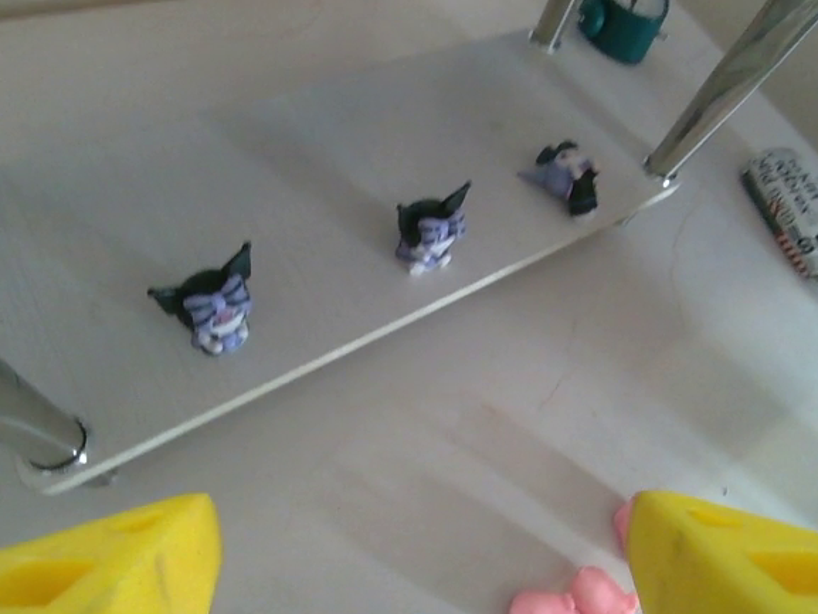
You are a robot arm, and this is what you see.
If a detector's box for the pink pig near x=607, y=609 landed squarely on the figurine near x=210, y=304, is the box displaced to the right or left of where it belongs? Left
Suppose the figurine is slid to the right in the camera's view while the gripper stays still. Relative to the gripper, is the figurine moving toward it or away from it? Toward it
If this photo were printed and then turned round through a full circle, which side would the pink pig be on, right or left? Right
